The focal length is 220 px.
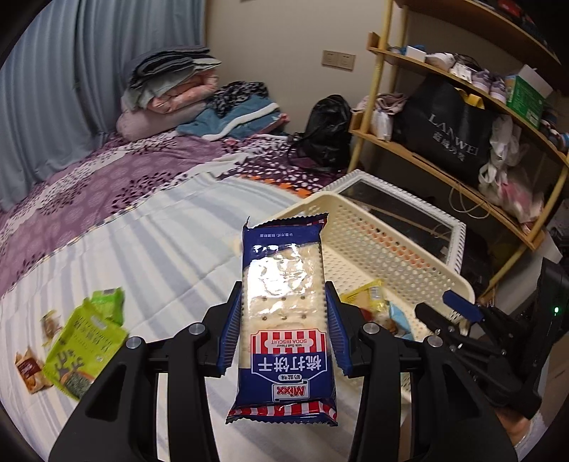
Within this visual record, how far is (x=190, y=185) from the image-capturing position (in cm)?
69.5

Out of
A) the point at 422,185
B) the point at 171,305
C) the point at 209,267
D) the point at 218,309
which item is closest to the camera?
the point at 218,309

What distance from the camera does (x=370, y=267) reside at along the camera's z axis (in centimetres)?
34.2

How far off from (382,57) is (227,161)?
703mm

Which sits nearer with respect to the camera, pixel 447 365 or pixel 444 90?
pixel 447 365

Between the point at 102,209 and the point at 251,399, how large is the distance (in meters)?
0.810

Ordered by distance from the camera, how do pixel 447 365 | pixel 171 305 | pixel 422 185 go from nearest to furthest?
pixel 447 365 < pixel 171 305 < pixel 422 185

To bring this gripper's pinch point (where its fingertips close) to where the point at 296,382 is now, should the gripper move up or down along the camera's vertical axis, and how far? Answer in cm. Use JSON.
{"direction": "down", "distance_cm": 3.2}

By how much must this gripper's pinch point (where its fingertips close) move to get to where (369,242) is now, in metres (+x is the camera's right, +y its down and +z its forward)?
(0.136, -0.020, 0.194)

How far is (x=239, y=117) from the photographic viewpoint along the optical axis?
1.048 meters

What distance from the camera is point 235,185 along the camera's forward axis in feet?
1.918

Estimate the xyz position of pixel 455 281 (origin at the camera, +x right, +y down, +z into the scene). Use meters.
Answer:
(0.245, 0.068, 0.233)

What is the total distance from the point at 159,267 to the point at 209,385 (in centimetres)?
22.3

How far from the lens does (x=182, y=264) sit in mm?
349

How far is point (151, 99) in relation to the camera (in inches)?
34.58

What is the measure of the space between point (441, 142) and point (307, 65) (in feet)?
2.622

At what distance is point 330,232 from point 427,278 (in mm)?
184

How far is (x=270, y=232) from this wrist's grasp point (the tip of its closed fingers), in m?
0.036

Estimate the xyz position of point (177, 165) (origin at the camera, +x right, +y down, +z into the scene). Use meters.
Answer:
(-0.437, -0.281, 0.809)

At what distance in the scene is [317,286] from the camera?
112mm

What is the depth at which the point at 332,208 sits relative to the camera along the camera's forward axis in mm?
352

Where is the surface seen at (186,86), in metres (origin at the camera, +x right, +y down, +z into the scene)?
(-0.567, -0.863, 0.991)

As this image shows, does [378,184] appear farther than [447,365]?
Yes

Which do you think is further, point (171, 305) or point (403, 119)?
point (403, 119)

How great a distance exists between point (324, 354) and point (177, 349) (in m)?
0.064

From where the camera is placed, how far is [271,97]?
1145 mm

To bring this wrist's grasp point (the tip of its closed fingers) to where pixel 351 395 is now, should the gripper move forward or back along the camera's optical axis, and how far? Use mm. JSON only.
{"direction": "forward", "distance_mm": 79}
